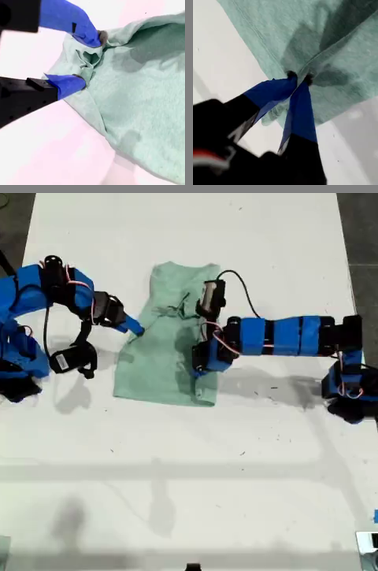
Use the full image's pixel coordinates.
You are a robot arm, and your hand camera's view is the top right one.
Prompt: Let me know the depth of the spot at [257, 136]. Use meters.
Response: Roughly 0.251 meters.

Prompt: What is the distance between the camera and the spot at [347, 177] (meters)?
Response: Approximately 0.184 meters.

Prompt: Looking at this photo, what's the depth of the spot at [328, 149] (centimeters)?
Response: Estimated at 18.4 centimeters.

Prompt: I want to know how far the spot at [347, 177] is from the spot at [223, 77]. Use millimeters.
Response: Around 178 millimeters, point to point.

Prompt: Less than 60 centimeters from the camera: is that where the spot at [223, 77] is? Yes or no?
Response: Yes

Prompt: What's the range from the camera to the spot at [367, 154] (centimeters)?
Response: 16.1 centimeters, roughly.

